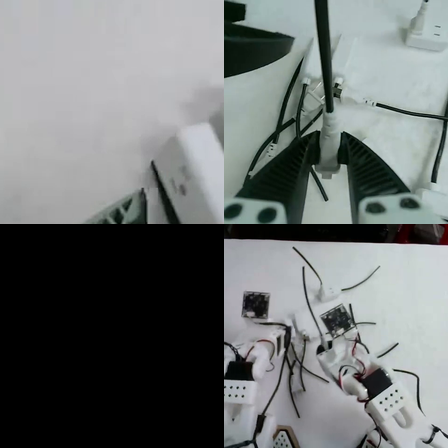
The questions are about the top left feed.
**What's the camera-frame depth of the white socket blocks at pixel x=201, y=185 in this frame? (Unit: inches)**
7 inches, roughly.

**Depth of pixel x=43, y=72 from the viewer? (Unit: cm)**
Close to 24 centimetres.

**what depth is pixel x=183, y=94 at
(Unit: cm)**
About 23 centimetres.

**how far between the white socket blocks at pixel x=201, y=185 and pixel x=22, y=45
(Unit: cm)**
Roughly 12 centimetres.

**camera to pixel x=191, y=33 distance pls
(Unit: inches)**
Roughly 9 inches from the viewpoint.

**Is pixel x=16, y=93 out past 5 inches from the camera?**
yep

